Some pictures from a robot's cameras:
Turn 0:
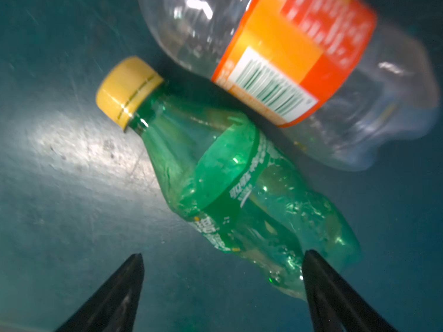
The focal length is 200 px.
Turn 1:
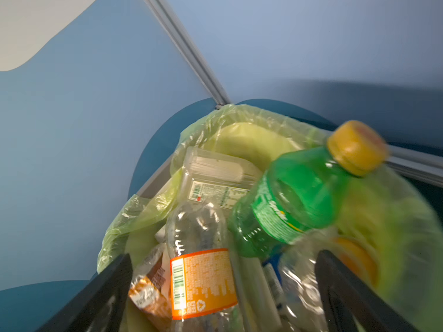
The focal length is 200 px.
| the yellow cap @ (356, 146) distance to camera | 0.120 meters |
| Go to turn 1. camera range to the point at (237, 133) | 0.259 meters |
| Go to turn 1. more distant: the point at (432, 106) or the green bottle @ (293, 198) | the point at (432, 106) |
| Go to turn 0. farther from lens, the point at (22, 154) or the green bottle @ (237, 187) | the point at (22, 154) |
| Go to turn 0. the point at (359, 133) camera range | 0.087 meters |
